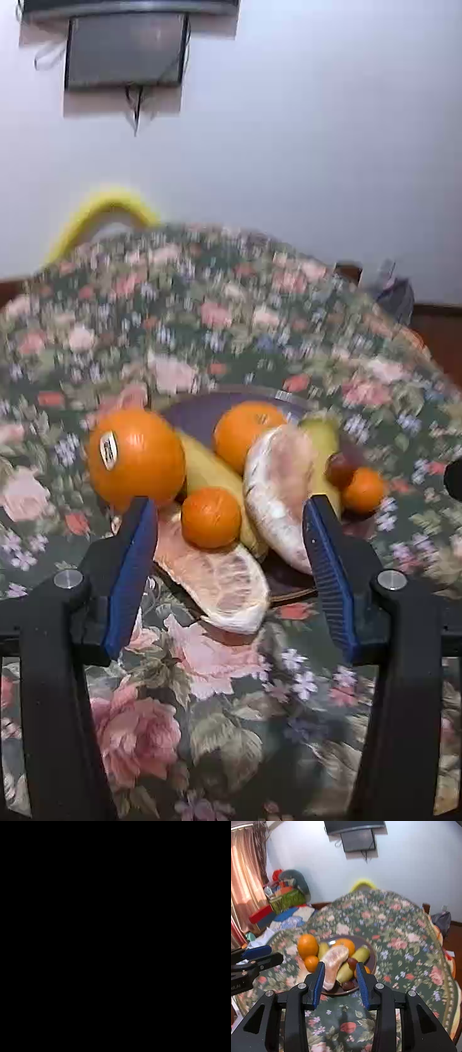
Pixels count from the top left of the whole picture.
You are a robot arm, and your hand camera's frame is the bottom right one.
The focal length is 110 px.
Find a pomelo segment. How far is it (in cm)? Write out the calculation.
Position in the image: (335, 961)
Opposite edges: (319, 960), (338, 969)
Span in pixels = sqrt((338 - 319)^2 + (969 - 960)^2) = 21 px
Physical span ≈ 4.5 cm
Distance = focal length * physical span / span in pixels = 110 * 4.5 / 21 = 23.6 cm
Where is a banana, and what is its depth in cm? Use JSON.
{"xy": [345, 972], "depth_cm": 22.4}
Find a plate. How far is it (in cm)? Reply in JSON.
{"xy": [372, 950], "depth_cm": 28.0}
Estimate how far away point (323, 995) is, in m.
0.217
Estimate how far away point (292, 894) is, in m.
1.483
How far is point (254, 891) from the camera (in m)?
1.261
